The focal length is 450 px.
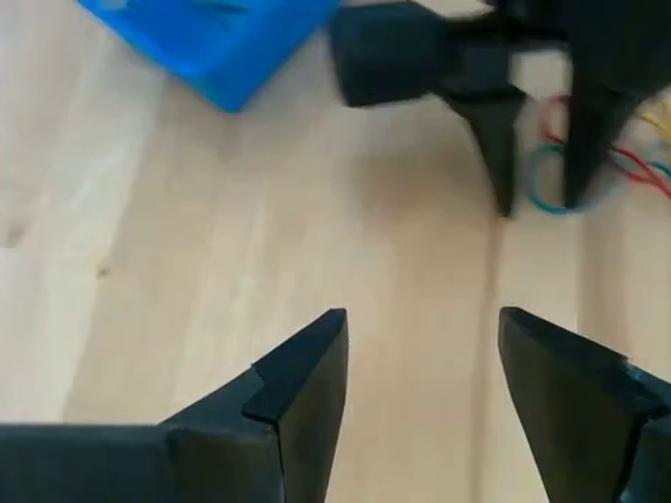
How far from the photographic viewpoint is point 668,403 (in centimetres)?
5.7

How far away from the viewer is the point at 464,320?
214 mm

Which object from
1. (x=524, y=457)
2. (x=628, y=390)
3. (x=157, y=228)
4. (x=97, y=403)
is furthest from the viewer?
(x=157, y=228)

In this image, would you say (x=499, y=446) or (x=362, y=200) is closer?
(x=499, y=446)

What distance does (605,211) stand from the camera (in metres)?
0.222

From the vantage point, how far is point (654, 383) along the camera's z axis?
6.3cm

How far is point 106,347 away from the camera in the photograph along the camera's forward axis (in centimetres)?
22.4

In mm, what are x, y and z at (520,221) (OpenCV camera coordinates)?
(95, -16, 225)

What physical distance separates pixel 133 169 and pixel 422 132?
15.4 centimetres

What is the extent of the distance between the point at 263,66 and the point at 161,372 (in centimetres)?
15.9

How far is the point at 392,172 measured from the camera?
237mm

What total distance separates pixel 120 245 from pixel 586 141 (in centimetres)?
23.4

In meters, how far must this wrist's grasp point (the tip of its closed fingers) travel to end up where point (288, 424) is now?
0.053

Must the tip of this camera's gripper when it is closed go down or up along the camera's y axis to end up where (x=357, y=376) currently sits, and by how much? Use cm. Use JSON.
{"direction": "down", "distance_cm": 3.8}

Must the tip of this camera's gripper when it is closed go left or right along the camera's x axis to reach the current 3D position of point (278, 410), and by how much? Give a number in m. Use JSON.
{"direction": "left", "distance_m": 0.028}

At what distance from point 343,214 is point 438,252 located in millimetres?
52

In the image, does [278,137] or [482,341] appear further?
[278,137]

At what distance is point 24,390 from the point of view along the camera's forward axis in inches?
8.74

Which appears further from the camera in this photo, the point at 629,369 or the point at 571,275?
the point at 571,275

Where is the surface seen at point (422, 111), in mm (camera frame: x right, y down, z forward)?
(48, -77, 245)

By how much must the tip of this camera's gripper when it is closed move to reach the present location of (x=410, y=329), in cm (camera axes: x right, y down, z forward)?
(1.5, 1.7, 10.7)

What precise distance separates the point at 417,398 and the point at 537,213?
0.112 metres

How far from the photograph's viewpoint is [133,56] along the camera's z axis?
0.267 metres

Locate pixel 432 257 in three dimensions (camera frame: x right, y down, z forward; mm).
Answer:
(49, 3, 223)

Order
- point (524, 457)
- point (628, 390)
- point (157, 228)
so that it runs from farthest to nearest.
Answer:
point (157, 228)
point (524, 457)
point (628, 390)

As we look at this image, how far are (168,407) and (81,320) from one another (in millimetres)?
61

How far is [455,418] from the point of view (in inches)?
7.98
